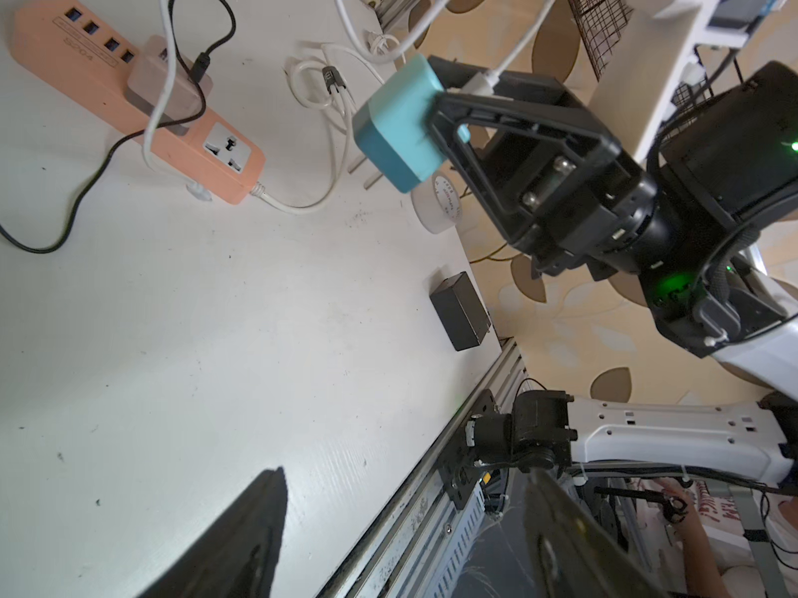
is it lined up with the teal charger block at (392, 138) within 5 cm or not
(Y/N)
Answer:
N.
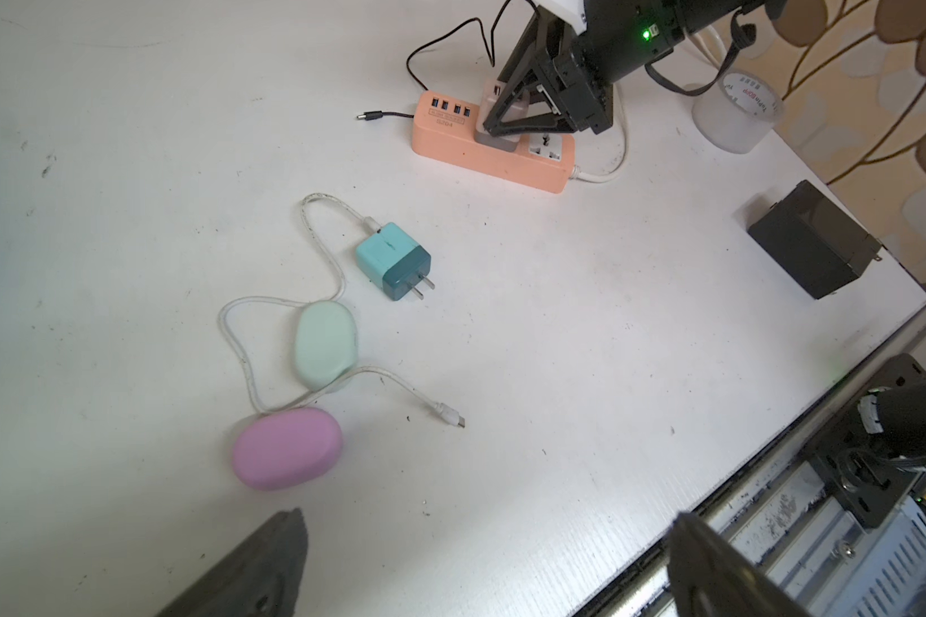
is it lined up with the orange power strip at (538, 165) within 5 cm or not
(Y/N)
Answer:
N.
